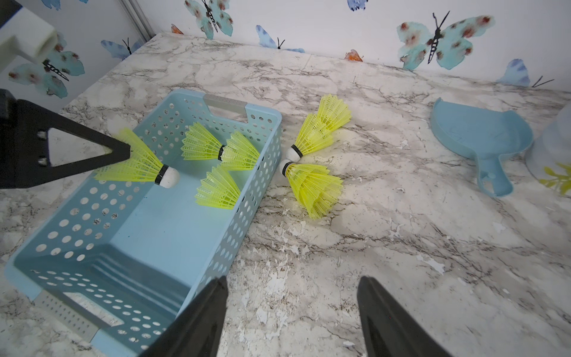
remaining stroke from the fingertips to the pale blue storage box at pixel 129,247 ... 154 mm
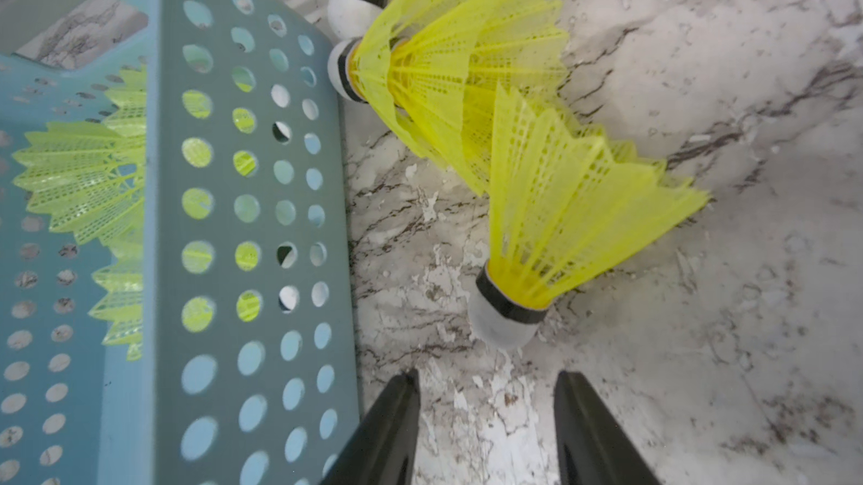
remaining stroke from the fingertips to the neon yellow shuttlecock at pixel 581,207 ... 18 mm
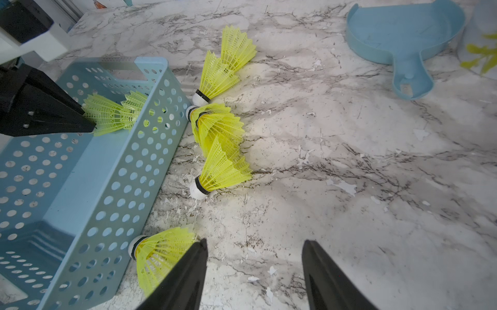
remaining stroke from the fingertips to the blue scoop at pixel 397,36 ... 246 mm
